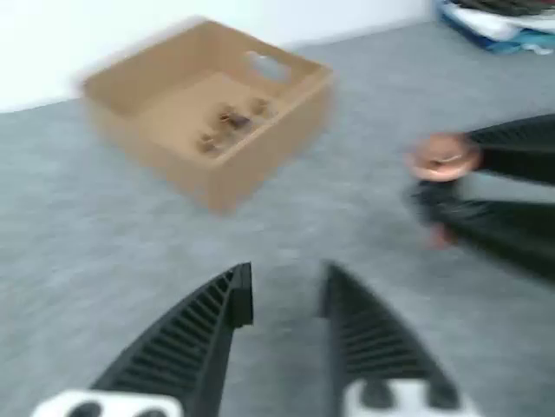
Operator: Please work out how wide the box at column 151, row 102 is. Reply in plain English.
Robot: About 20.8 cm.
Operator: What distance is the box at column 151, row 102 from the camera at? Reply in plain English.
Robot: Roughly 46.1 cm.
